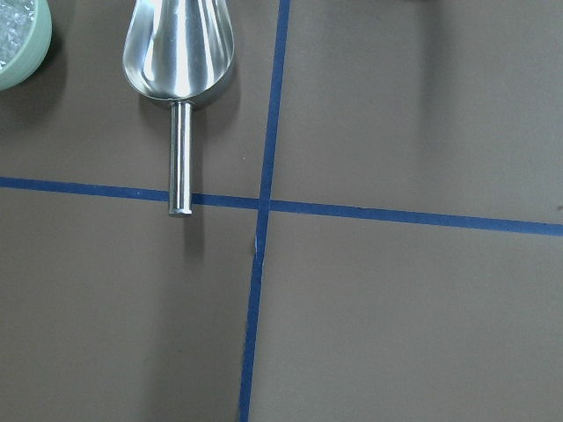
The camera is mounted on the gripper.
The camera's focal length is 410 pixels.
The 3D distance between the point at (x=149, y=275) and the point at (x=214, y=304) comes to 6.6 cm.
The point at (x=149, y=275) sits 37.4 cm from the camera.
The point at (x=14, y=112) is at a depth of 39.6 cm.
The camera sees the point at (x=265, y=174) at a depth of 37.5 cm.
